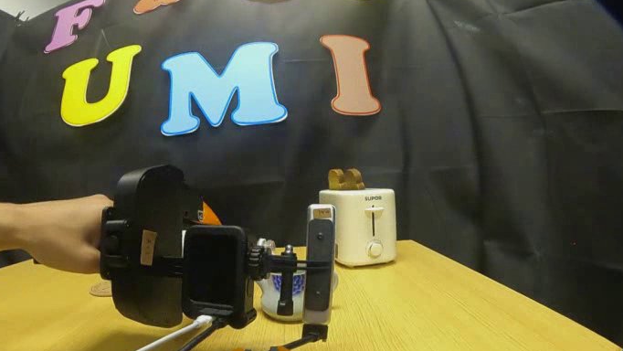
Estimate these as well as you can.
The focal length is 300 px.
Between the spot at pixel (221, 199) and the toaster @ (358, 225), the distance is 38.8 cm.
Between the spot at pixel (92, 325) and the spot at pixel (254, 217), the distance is 53.0 cm.
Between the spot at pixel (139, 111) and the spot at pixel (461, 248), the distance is 101.5 cm.
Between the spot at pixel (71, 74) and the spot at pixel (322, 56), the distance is 82.1 cm.
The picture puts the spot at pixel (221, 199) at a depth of 74.6 cm.
